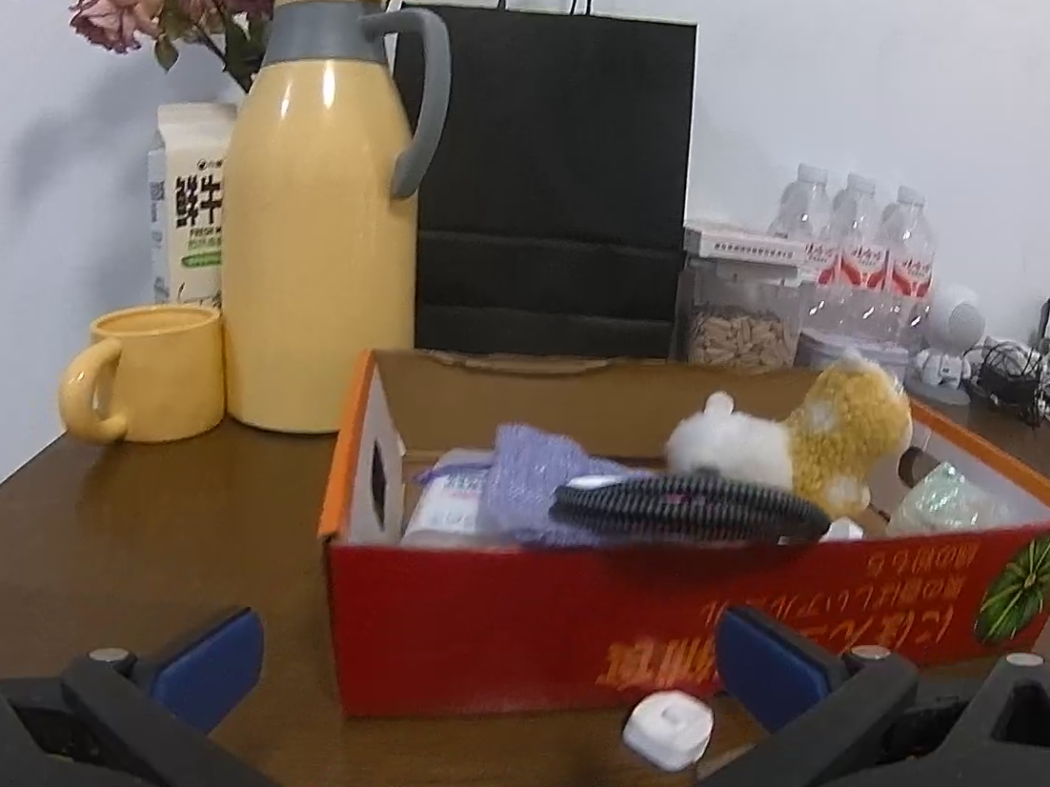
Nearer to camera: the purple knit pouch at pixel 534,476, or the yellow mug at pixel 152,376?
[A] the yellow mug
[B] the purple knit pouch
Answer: B
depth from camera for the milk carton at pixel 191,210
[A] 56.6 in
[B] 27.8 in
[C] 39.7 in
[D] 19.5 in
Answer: D
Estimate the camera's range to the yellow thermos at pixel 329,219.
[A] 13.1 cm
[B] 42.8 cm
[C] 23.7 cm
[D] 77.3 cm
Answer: B
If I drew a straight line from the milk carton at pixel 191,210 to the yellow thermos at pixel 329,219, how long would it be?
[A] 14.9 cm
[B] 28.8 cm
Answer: A
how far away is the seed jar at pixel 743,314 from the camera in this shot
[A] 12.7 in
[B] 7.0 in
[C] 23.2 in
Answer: C
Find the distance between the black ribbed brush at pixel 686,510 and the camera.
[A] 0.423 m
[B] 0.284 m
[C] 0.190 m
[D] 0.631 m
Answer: C
